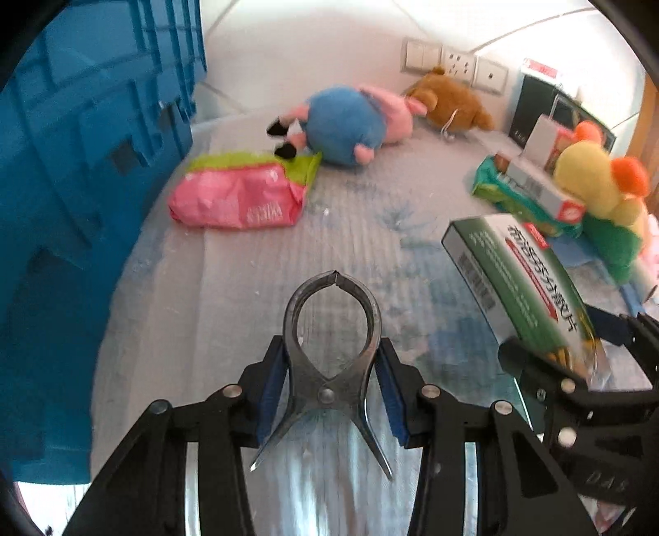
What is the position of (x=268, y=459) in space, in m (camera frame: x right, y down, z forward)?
(-0.035, 0.103, 0.115)

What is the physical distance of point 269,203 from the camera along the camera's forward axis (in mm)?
204

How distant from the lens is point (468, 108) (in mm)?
290

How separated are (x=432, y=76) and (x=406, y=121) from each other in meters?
0.207

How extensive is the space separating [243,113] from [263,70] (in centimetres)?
10.7

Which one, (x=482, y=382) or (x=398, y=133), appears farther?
(x=398, y=133)

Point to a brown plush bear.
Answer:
(449, 103)

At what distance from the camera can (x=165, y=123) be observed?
226mm

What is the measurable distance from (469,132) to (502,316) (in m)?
0.456

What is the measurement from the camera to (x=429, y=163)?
0.950 feet

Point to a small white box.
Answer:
[543,193]

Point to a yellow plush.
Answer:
(593, 181)

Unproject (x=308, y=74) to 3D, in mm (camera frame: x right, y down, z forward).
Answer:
(-43, -420, 394)

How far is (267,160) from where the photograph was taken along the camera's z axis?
0.700 ft

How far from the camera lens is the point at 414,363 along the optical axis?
0.488 ft

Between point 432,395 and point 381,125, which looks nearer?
point 432,395

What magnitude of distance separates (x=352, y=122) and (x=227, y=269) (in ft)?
0.614

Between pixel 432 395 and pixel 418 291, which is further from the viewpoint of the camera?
pixel 418 291

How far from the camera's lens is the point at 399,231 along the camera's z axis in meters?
0.216

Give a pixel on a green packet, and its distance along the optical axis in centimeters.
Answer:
(510, 193), 20.4 centimeters

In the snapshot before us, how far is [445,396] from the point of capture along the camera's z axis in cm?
6.8

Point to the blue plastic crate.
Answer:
(82, 165)
